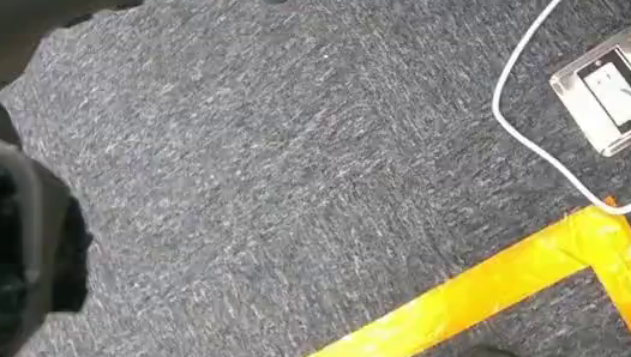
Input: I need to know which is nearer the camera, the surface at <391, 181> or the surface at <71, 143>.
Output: The surface at <391, 181>
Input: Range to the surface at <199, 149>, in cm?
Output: 84.6 cm
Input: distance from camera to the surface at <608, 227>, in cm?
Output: 56.7 cm
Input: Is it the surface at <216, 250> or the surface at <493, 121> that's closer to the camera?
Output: The surface at <493, 121>
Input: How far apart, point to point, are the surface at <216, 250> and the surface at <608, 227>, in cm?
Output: 55.6 cm
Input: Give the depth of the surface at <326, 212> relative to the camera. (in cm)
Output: 74.0 cm
